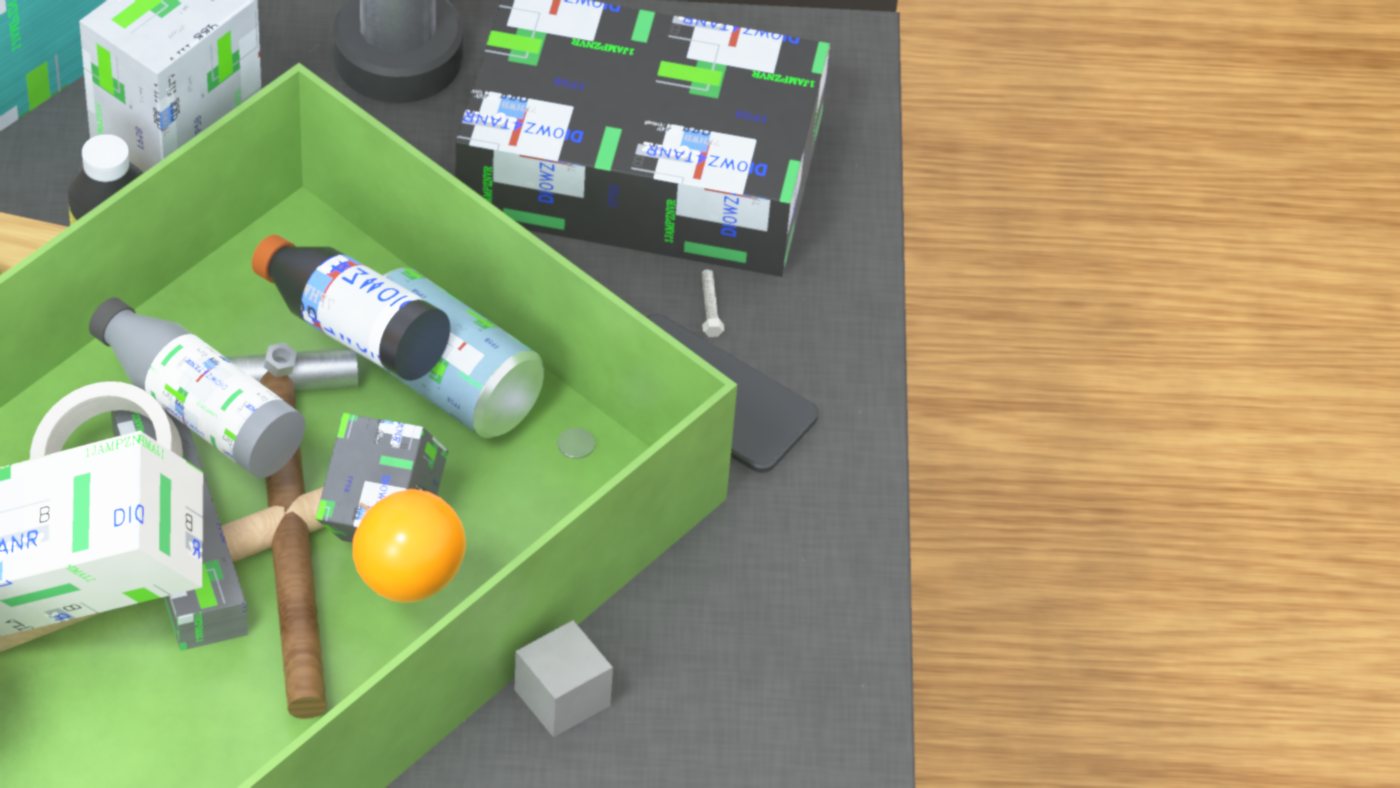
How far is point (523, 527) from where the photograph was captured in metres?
2.694

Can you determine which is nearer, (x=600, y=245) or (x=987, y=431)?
(x=600, y=245)

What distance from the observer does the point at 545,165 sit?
2805 mm

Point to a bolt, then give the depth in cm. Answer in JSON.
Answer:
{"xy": [712, 321], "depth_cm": 280.2}

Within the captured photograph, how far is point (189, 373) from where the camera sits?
262.9 cm

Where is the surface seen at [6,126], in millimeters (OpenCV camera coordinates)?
(-489, -189, 2895)

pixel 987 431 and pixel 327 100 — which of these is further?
pixel 987 431

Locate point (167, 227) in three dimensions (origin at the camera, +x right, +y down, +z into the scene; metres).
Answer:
(-0.359, -0.112, 2.766)

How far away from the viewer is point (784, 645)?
2649mm

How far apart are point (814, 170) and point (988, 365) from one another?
0.724m

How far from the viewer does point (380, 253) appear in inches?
111.69

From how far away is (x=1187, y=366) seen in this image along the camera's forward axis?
3.614m

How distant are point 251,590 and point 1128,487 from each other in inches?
43.09

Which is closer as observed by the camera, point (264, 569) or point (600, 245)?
point (264, 569)

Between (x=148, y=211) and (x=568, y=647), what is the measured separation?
428mm

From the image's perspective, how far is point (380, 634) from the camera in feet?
8.641

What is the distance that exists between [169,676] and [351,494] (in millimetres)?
163

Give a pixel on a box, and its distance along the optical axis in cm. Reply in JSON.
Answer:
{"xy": [644, 130], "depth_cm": 282.0}

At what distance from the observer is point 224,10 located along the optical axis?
9.012ft
